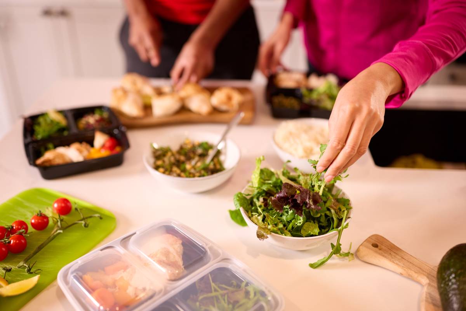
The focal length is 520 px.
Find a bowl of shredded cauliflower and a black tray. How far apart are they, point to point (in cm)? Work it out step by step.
Bowl of shredded cauliflower: pixel (300, 141), depth ≈ 90.0 cm
Black tray: pixel (73, 138), depth ≈ 94.7 cm
Offset across the image ≈ 41.1 cm
Depth offset = 94.7 − 90.0 = 4.7 cm
Total distance = √(offset across the image² + depth offset²) = √(41.1² + 4.7²) = 41.4 cm
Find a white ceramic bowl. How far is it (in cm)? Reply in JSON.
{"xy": [295, 240], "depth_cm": 68.4}
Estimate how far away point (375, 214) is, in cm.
81.5
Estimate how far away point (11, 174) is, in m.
0.895
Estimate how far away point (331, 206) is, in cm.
71.3
